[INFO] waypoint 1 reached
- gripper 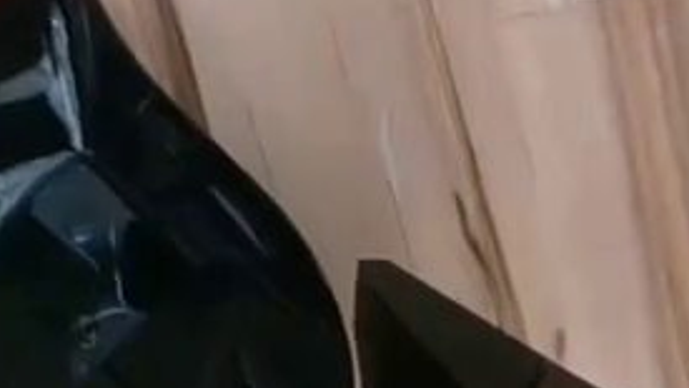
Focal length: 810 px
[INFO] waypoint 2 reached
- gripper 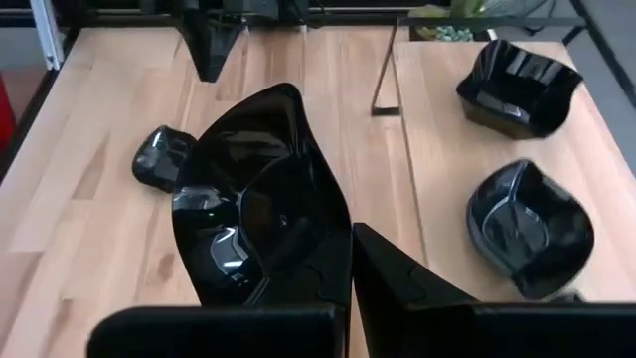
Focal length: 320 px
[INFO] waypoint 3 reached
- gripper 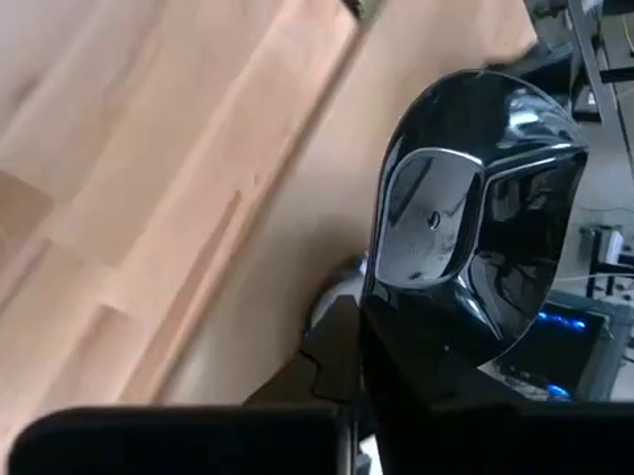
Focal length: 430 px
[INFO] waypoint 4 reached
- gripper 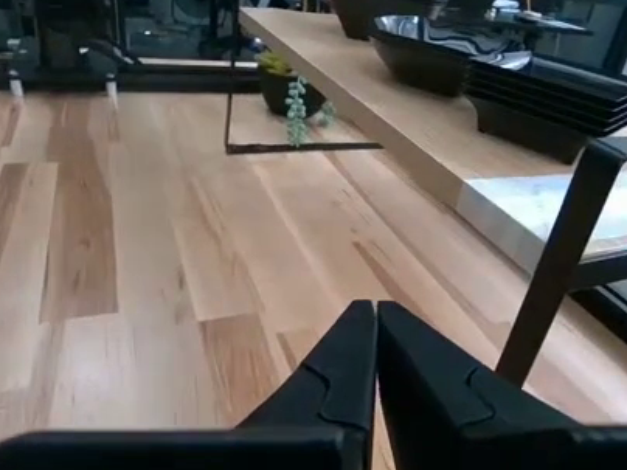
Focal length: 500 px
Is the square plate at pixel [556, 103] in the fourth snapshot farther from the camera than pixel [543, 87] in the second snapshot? no
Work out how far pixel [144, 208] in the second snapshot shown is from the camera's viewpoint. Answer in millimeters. 424
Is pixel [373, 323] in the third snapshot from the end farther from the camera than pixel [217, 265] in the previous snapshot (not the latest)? no
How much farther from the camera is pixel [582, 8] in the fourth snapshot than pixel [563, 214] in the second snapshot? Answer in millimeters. 3492
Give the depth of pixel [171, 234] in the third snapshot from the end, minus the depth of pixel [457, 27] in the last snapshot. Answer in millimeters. 105
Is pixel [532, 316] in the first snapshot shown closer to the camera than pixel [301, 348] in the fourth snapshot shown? yes
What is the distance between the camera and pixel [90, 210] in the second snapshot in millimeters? 422
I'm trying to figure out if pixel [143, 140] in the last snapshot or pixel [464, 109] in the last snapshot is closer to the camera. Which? pixel [464, 109] in the last snapshot
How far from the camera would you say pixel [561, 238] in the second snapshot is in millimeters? 225
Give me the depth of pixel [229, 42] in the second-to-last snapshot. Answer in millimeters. 299
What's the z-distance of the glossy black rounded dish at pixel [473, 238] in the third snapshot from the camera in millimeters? 133
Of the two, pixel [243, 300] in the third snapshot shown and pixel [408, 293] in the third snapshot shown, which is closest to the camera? pixel [408, 293] in the third snapshot shown
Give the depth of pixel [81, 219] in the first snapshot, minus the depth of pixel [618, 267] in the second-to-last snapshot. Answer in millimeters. -3078
